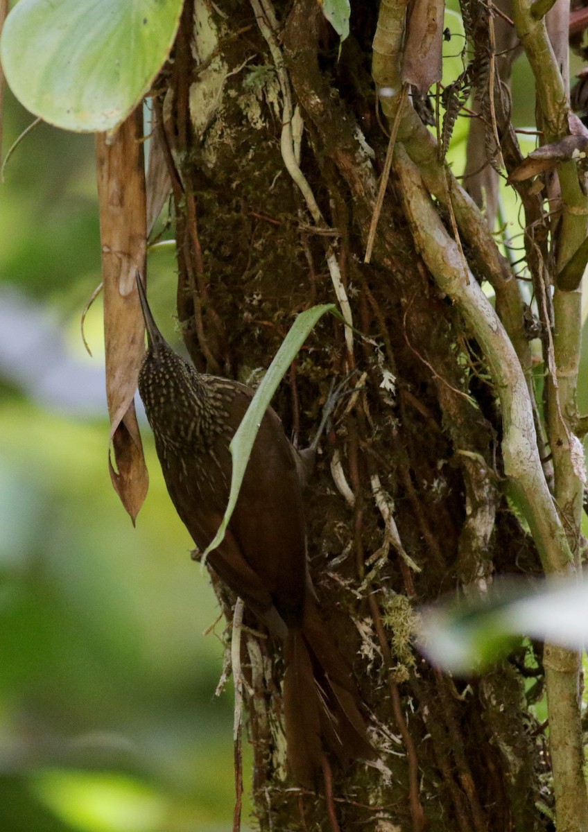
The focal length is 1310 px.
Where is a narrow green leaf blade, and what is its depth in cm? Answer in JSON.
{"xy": [262, 406], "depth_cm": 46.0}
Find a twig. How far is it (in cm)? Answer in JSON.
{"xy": [385, 175], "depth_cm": 54.8}
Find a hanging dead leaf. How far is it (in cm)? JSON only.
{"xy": [123, 299], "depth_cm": 59.8}
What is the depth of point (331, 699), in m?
0.593
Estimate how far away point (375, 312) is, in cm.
61.3
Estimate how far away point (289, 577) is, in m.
0.615
